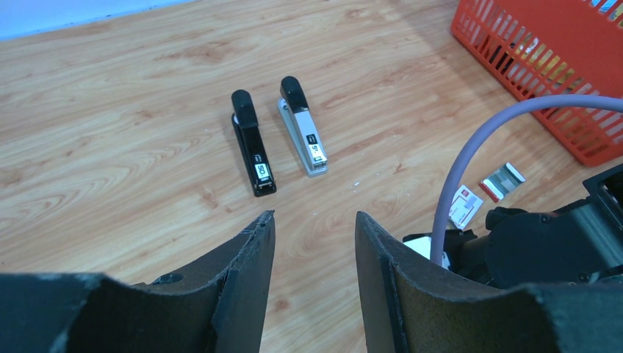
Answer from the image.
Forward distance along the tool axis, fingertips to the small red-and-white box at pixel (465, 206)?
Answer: It's 18.0 centimeters.
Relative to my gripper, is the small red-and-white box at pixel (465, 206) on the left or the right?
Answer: The answer is right.
